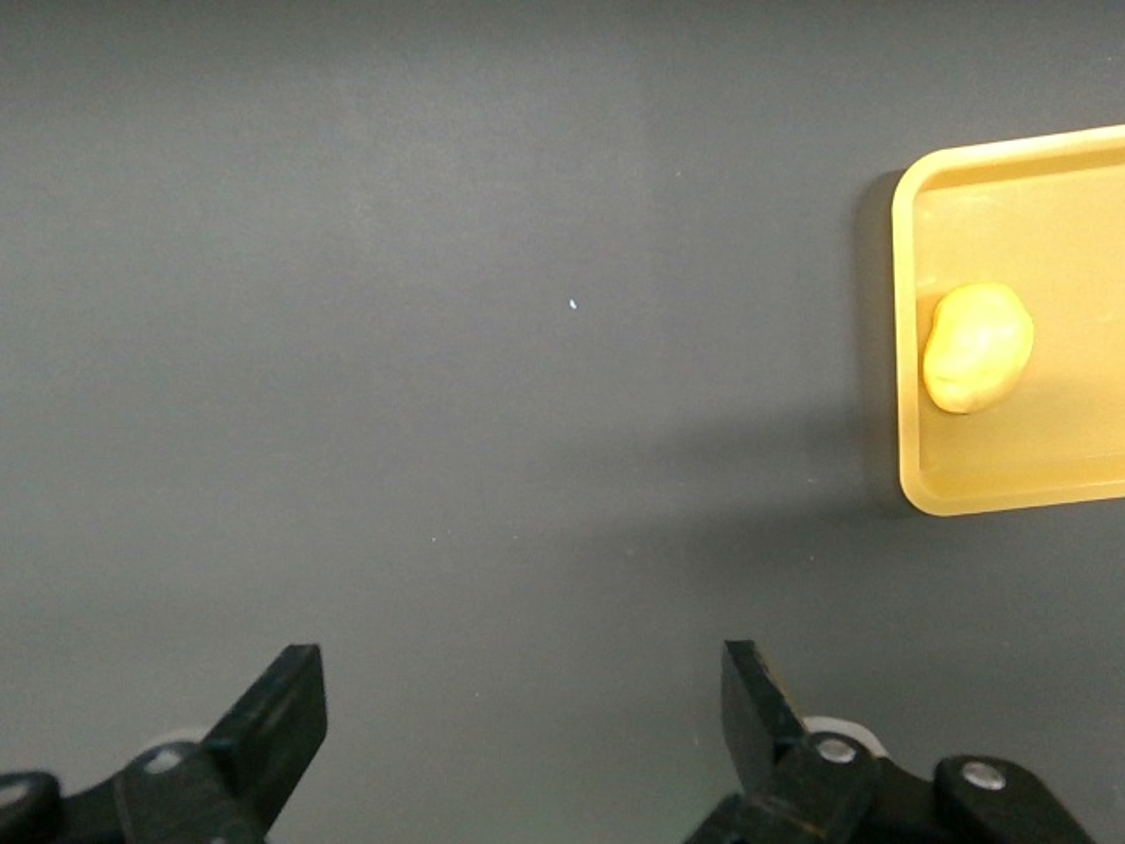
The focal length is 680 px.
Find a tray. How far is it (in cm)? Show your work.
Location: (1025, 215)
Edge pixels: (1007, 141), (1018, 506)
Apparent size = sqrt((1018 - 1007)^2 + (506 - 141)^2) = 365 px
Actual size ≈ 26.2 cm
Distance from the camera = focal length * actual size / apparent size = 680 * 26.2 / 365 = 48.8 cm
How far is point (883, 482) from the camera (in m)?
0.539
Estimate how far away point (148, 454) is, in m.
0.552
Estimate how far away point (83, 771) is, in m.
0.618
